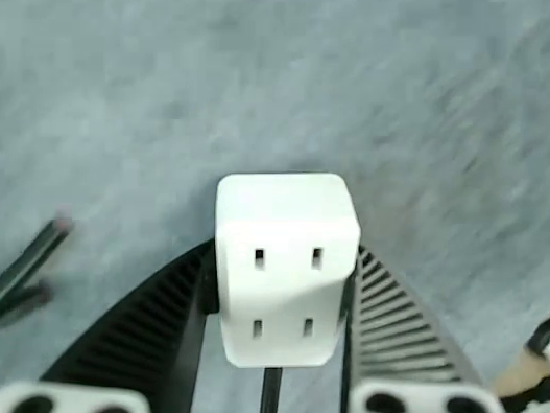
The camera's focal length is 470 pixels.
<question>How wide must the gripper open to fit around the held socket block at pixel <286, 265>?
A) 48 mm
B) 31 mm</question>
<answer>B</answer>
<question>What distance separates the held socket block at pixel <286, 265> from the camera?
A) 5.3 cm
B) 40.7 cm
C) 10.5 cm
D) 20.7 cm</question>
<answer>C</answer>
